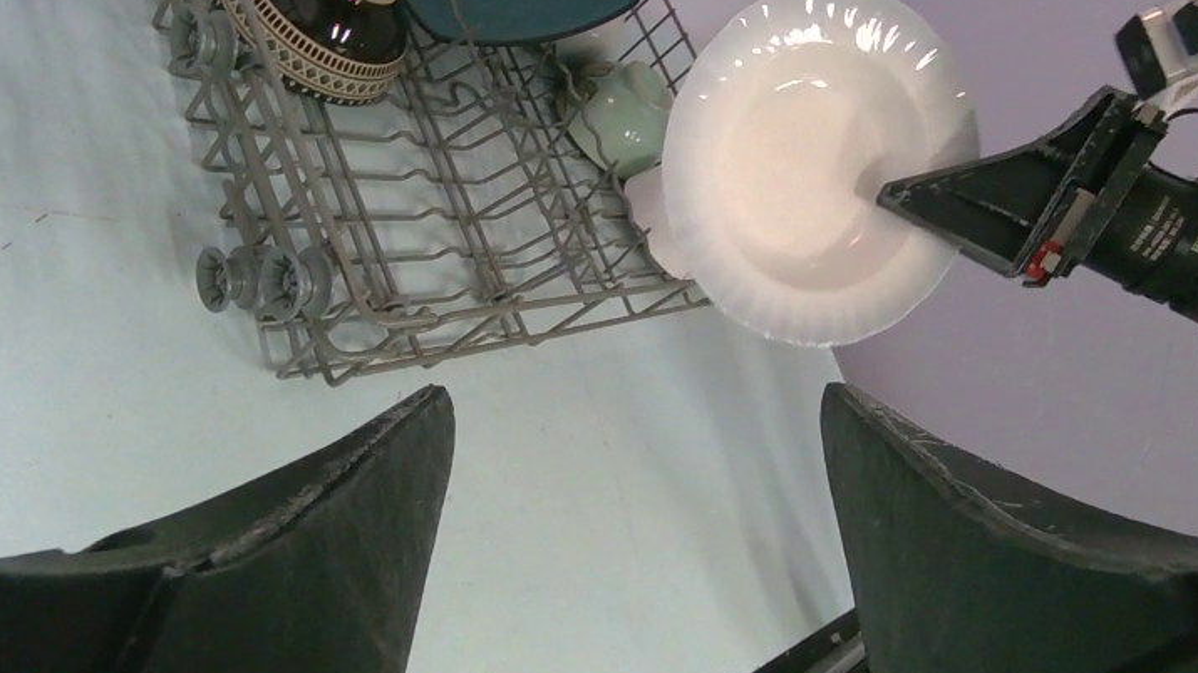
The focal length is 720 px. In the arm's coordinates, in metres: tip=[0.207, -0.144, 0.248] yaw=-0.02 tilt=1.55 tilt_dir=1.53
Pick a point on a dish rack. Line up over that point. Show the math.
Dish rack: at (438, 246)
Going straight down, the gripper lands at: (205, 623)
Gap right in the picture: about 0.056 m
Gap up in the picture: about 0.241 m
Picture right, in the arm's axes = (cos(yaw), sin(yaw)) = (cos(-0.02), sin(-0.02)) = (1.000, -0.020)
Picture up, in the arm's axes = (-sin(yaw), cos(yaw)) = (0.020, 1.000)
Move = gap right * picture right + gap up * picture up = 0.056 * (1.000, -0.020) + 0.241 * (0.020, 1.000) = (0.061, 0.240) m
Target = tip + move = (0.207, -0.144) + (0.061, 0.240) = (0.268, 0.096) m
Distance to move = sqrt(0.061^2 + 0.240^2) = 0.248 m
Already lined up (within 0.02 m)? 0.248 >= 0.02, so no
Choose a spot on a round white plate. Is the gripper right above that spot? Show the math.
Round white plate: at (823, 109)
Going straight down, the gripper lands at: (205, 623)
Gap right in the picture: about 0.145 m
Gap up in the picture: about 0.245 m
Picture right, in the arm's axes = (cos(yaw), sin(yaw)) = (cos(-0.02), sin(-0.02)) = (1.000, -0.020)
Picture up, in the arm's axes = (-sin(yaw), cos(yaw)) = (0.020, 1.000)
Move = gap right * picture right + gap up * picture up = 0.145 * (1.000, -0.020) + 0.245 * (0.020, 1.000) = (0.150, 0.242) m
Target = tip + move = (0.207, -0.144) + (0.150, 0.242) = (0.357, 0.098) m
Distance to move = sqrt(0.150^2 + 0.242^2) = 0.285 m
Lined up (within 0.02 m)? 0.285 >= 0.02, so no
